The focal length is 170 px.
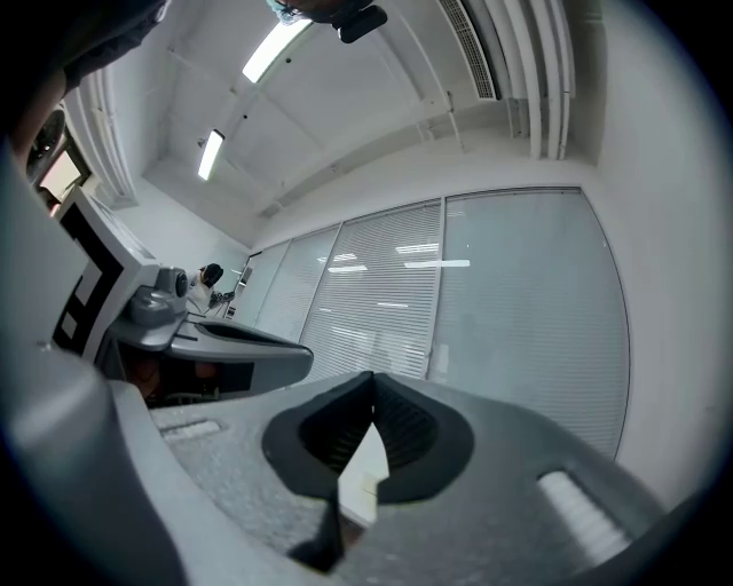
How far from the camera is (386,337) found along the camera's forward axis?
1040 millimetres

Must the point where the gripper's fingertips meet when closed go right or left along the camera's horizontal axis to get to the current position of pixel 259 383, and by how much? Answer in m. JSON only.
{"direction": "left", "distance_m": 0.061}

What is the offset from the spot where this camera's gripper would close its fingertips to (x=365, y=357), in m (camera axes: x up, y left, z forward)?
(-0.389, 0.002, 0.939)

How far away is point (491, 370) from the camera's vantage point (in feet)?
2.223

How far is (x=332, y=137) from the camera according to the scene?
1994 mm

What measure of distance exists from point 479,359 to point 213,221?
16.302 ft

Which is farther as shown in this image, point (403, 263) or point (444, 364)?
point (403, 263)

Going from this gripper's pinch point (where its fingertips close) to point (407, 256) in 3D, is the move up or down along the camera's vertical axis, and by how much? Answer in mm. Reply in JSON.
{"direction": "up", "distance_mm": 278}

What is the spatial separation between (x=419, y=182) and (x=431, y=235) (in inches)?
29.55

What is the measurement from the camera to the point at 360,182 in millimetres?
2190

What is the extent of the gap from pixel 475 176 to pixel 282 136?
271.0 cm

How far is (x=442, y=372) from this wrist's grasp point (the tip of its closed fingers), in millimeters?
879

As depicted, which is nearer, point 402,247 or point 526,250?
point 526,250

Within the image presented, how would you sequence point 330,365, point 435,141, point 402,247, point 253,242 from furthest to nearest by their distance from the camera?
point 253,242, point 435,141, point 402,247, point 330,365

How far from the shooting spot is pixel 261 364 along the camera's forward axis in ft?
0.293

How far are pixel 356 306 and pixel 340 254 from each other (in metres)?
0.637

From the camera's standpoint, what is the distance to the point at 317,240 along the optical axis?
2045 mm

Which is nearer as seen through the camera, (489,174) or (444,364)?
(444,364)

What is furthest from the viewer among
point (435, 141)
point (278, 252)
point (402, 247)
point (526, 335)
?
point (278, 252)

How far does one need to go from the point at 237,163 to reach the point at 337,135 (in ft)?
6.837

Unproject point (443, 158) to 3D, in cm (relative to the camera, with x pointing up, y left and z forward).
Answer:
(140.9, -83.2, 154.2)

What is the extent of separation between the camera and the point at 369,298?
1.250 meters

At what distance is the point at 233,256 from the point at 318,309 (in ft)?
11.031

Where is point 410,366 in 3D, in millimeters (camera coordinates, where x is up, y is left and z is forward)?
(-434, -236, 883)

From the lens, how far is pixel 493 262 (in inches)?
35.40

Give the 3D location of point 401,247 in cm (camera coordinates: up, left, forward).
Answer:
(31.0, -26.4, 131.3)

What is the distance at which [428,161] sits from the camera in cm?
163.4
